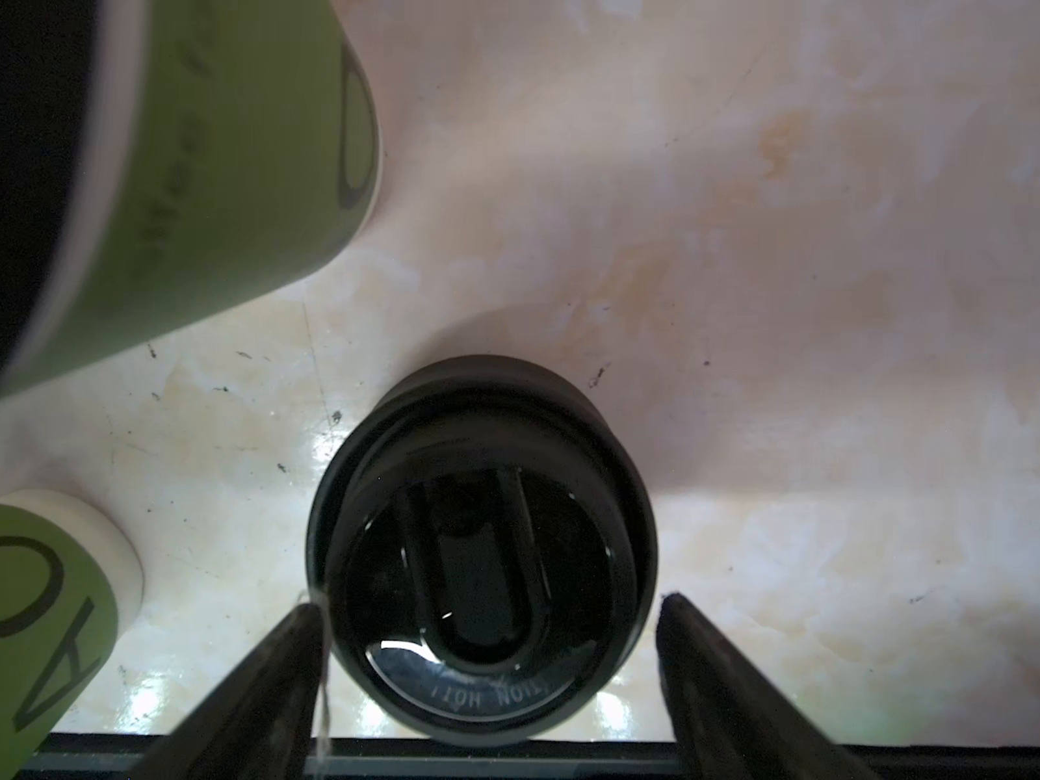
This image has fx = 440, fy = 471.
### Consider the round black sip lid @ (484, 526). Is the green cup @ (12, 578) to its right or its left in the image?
left

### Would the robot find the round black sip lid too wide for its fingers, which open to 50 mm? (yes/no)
yes

